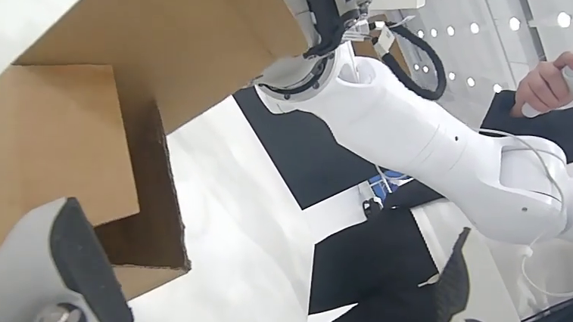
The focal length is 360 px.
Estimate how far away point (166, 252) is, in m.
0.16
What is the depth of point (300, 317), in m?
0.47
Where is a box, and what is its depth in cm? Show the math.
Position in the image: (189, 16)
Edge pixels: (14, 61), (183, 239)
Span in the image = √((183 - 14)² + (239 - 61)²) = 245 px
Real span ≈ 9.5 cm
Depth = focal length × real span / span in the image = 360 × 9.5 / 245 = 14.0 cm
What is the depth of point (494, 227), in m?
0.47
